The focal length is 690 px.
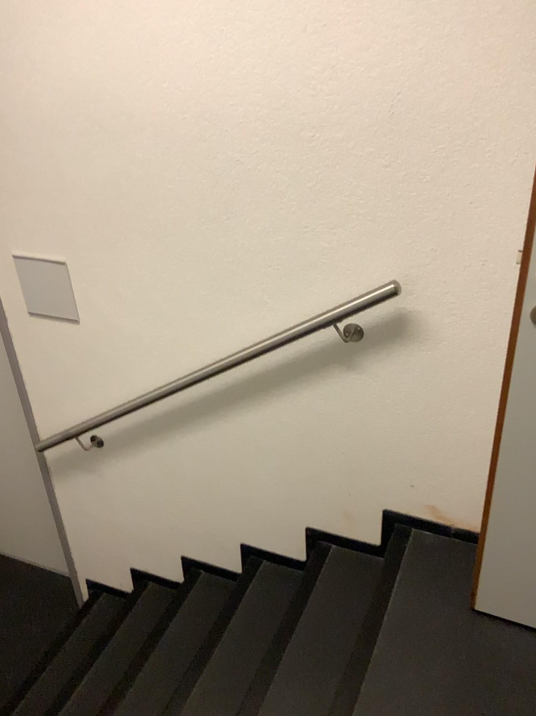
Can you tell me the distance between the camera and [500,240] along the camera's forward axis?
5.43 feet

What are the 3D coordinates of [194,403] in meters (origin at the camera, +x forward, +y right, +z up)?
(2.34, -0.25, -0.15)

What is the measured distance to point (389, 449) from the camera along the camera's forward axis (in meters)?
2.10

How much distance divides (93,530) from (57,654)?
1.67 ft

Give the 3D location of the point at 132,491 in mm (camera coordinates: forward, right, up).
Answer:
(2697, -529, -522)

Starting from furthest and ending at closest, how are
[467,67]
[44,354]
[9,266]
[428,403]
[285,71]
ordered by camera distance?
[44,354], [9,266], [428,403], [285,71], [467,67]

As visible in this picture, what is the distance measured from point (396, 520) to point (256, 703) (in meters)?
0.69

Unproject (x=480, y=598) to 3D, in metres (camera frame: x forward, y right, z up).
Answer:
(1.87, 0.58, -0.65)

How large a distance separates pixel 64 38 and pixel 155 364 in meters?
1.00

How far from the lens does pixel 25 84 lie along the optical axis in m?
1.96

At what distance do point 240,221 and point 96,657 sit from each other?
1.80 metres

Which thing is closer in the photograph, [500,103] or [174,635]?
[500,103]

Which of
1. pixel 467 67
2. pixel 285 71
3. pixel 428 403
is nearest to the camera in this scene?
pixel 467 67

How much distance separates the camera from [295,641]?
2031mm

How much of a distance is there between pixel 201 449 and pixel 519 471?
1159 mm

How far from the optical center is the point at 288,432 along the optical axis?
2.23 metres

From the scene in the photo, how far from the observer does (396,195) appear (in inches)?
67.0

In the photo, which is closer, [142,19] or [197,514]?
[142,19]

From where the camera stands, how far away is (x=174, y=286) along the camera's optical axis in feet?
6.92

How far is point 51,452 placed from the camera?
2709 mm

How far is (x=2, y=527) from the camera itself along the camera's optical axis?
137 inches

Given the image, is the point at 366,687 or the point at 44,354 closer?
the point at 366,687

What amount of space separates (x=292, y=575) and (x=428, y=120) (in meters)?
1.62
